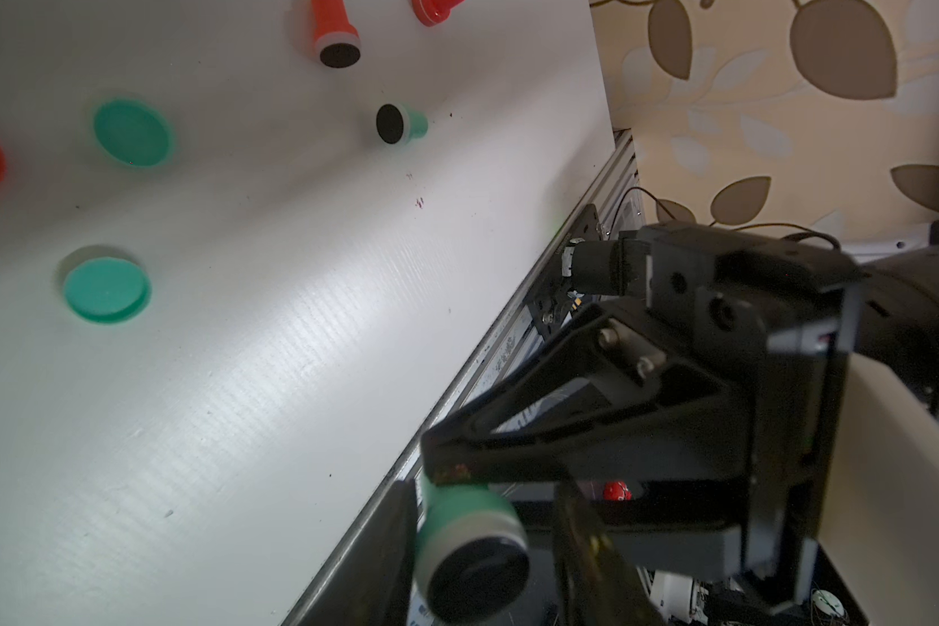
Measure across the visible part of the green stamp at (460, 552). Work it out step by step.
True size ≈ 2.6 cm
Edges: (416, 548), (529, 559)
Size in the image = √((529 − 416)² + (559 − 548)²) = 114 px
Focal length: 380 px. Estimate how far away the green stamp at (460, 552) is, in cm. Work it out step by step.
Distance from the camera = focal length × true size / size in the image = 380 × 2.6 / 114 = 8.7 cm
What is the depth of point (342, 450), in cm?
25.1
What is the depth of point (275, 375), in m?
0.216
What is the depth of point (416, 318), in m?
0.295
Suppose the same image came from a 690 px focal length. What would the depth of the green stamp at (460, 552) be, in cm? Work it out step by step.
Distance from the camera = focal length × true size / size in the image = 690 × 2.6 / 114 = 15.7 cm
